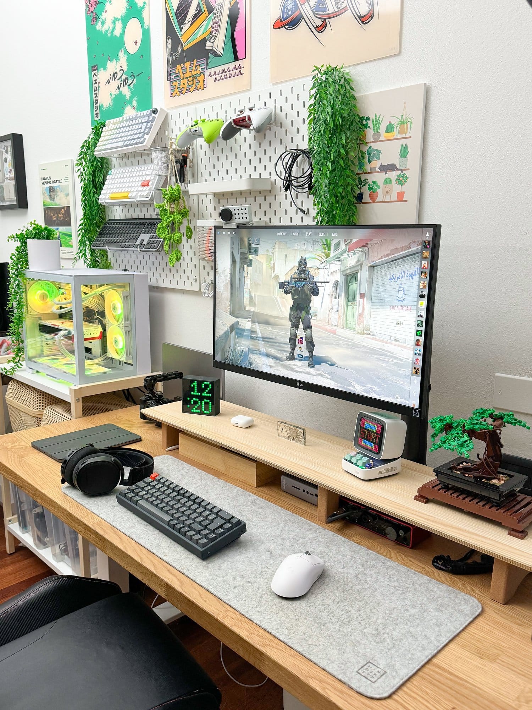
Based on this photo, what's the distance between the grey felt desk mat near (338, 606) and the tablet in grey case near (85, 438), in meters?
0.925m
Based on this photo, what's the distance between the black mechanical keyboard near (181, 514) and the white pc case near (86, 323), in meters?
0.984m
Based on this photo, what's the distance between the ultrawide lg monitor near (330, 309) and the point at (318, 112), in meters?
0.500m
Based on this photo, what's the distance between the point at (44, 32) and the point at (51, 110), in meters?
0.288m
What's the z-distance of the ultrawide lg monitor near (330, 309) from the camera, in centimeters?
166.9cm
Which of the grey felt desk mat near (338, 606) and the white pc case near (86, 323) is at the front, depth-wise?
the grey felt desk mat
